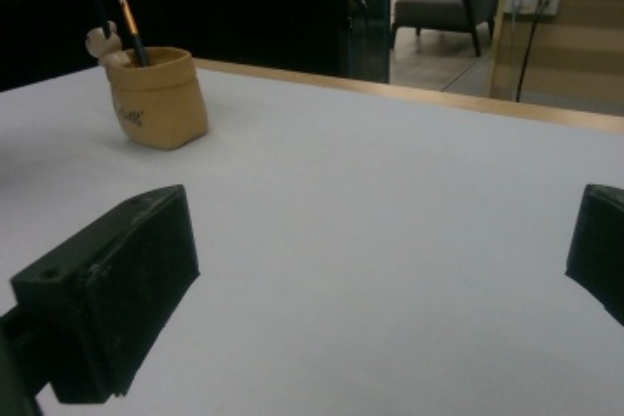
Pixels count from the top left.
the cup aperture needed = 7.6 centimetres
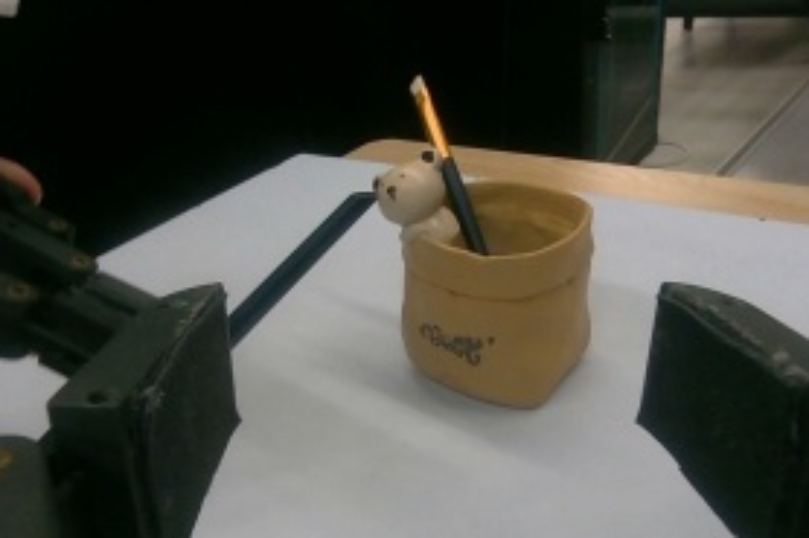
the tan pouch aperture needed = 7.5 centimetres
